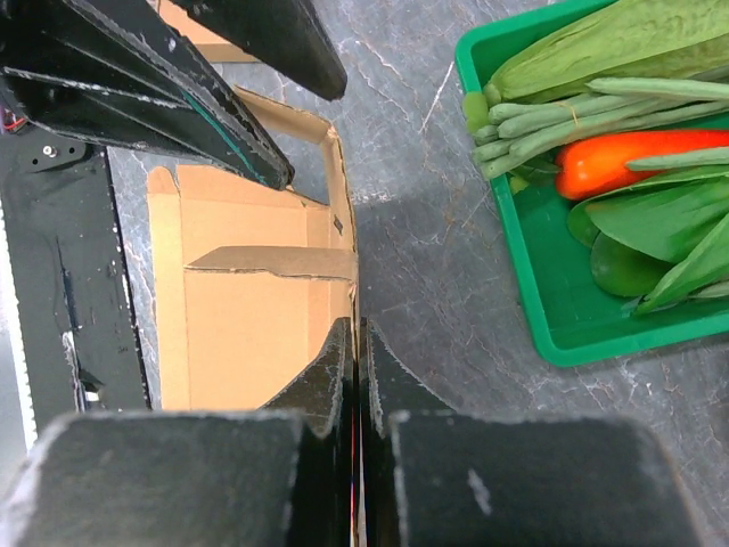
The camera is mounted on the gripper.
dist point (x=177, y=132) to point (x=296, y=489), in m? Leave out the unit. 0.133
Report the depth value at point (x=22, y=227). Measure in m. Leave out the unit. 0.429
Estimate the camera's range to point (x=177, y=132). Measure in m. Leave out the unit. 0.141
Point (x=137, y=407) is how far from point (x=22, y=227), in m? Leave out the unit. 0.211
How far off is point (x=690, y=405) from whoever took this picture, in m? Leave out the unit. 0.336
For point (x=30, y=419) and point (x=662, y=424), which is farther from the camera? point (x=30, y=419)
